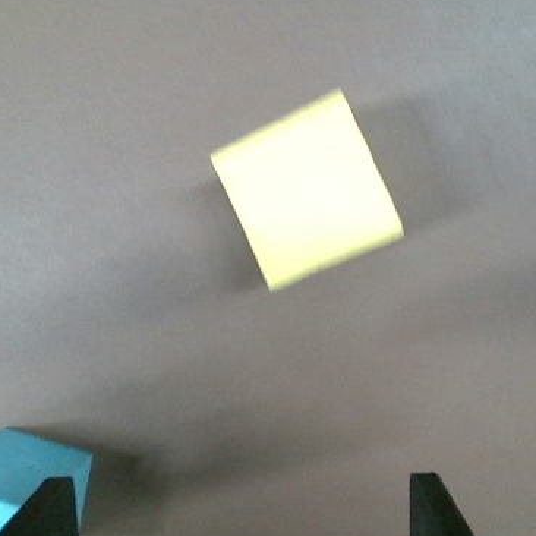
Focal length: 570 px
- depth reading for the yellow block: 23.0 centimetres.
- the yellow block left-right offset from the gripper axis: 2.1 centimetres right.
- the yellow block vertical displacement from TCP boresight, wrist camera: 8.5 centimetres up.
